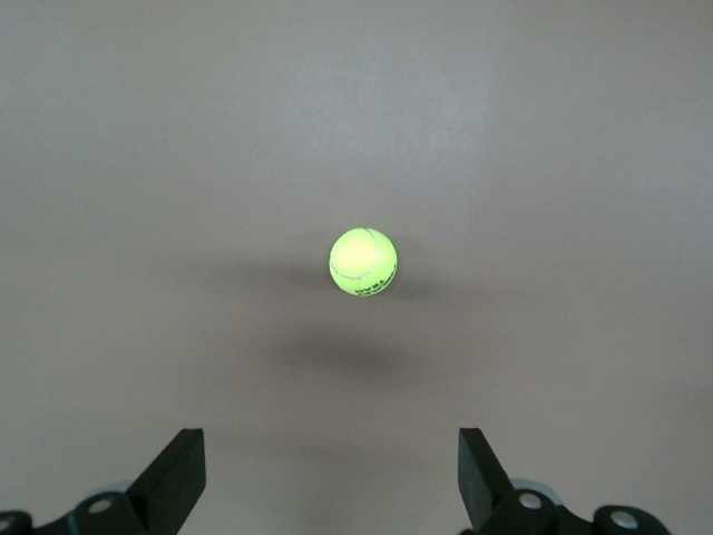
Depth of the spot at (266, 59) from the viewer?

42 cm

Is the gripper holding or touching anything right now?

No, nothing

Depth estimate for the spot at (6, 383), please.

48 cm

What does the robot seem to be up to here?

It seems to be lining up its open gripper to pick up a tennis ball.

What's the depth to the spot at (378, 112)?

42 cm

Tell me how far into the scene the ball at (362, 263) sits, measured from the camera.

40 cm

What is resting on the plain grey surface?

a yellow-green tennis ball

